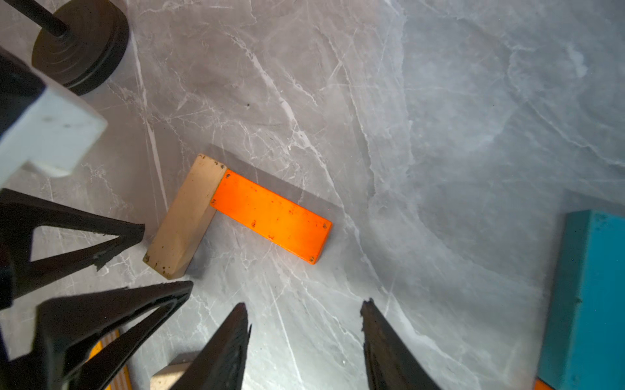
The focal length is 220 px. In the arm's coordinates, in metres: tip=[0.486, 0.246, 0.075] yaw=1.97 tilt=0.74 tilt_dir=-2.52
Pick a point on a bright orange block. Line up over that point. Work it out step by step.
Bright orange block: pixel (257, 207)
Where the gripper would land: (323, 292)
Gap right in the picture ≈ -0.045 m
Gap up in the picture ≈ 0.054 m
Picture right, in the arm's axes = (cos(yaw), sin(yaw)) = (cos(1.97), sin(1.97)) = (-0.389, 0.921)
Picture up, in the arm's axes = (-sin(yaw), cos(yaw)) = (-0.921, -0.389)
Move = gap right × picture right + gap up × picture up = -0.045 × (-0.389, 0.921) + 0.054 × (-0.921, -0.389) = (-0.032, -0.062) m
Goal = tip + move = (0.486, 0.246) + (-0.032, -0.062) = (0.454, 0.184) m
Distance to move = √((-0.032)² + (-0.062)²) = 0.070 m
Lined up before the move (within 0.02 m)? 0.070 ≥ 0.02, so no
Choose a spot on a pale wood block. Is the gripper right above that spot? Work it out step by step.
Pale wood block: pixel (183, 228)
Where the gripper would land: (323, 292)
Gap right in the picture ≈ -0.103 m
Gap up in the picture ≈ 0.040 m
Picture right, in the arm's axes = (cos(yaw), sin(yaw)) = (cos(1.97), sin(1.97)) = (-0.389, 0.921)
Picture up, in the arm's axes = (-sin(yaw), cos(yaw)) = (-0.921, -0.389)
Move = gap right × picture right + gap up × picture up = -0.103 × (-0.389, 0.921) + 0.040 × (-0.921, -0.389) = (0.003, -0.110) m
Goal = tip + move = (0.486, 0.246) + (0.003, -0.110) = (0.489, 0.136) m
Distance to move = √(0.003² + (-0.110)²) = 0.110 m
Lined up (within 0.02 m)? 0.110 ≥ 0.02, so no
